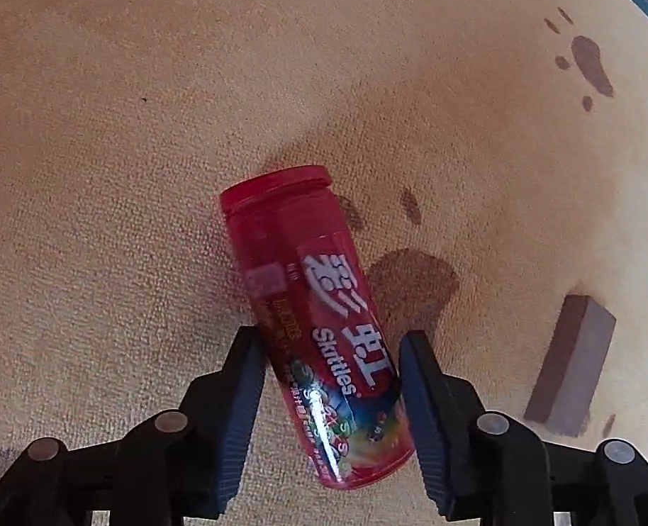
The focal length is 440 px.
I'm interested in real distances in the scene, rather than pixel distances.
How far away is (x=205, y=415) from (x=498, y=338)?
121 mm

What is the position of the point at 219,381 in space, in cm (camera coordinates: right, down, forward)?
(-2.4, 2.7, 9.5)

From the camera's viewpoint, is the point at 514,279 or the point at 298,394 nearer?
the point at 298,394

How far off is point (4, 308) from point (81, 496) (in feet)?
0.236

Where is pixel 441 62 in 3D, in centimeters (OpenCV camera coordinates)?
(5.0, -8.4, 16.6)

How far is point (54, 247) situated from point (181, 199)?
4.3 centimetres

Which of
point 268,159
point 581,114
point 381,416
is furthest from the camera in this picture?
point 581,114

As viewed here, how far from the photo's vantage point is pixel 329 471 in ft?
0.365

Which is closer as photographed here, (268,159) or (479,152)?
(268,159)

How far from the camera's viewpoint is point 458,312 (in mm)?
156

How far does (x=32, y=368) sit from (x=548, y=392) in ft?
0.615

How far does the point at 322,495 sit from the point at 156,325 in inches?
3.07

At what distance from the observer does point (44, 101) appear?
0.115m

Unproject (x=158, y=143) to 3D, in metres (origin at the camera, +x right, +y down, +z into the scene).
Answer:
(-0.052, -0.037, 0.127)

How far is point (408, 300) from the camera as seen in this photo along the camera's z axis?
150mm

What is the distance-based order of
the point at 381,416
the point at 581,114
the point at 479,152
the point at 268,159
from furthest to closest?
1. the point at 581,114
2. the point at 479,152
3. the point at 268,159
4. the point at 381,416

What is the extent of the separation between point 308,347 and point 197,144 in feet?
0.237

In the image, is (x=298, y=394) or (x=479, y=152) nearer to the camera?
(x=298, y=394)

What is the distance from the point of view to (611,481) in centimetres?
5.9

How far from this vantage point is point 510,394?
161 mm

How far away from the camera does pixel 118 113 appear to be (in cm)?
12.3

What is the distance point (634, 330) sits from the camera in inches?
7.72

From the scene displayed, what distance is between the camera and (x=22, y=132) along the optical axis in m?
0.112
